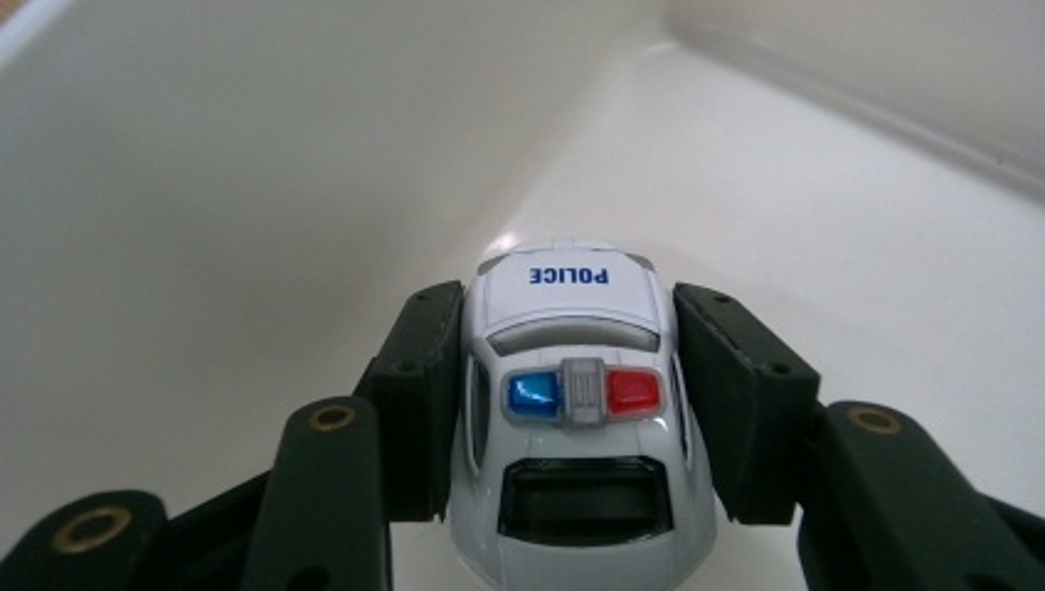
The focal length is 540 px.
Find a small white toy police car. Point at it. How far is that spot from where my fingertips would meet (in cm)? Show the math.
Where the fingertips would meet: pixel (564, 326), depth: about 11.2 cm
Small white toy police car: pixel (582, 501), depth: about 7.7 cm
Ahead = object depth - fingertip depth = 7.7 - 11.2 = -3.5 cm
Right of the fingertips: about 0.0 cm
Down from the fingertips: about 2.3 cm
Distance = sqrt(ahead^2 + right^2 + down^2) = sqrt((-3.5)^2 + 0.0^2 + 2.3^2) = 4.2 cm
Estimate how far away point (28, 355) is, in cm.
6.7
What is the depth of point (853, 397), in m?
0.118
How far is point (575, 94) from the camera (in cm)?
14.1
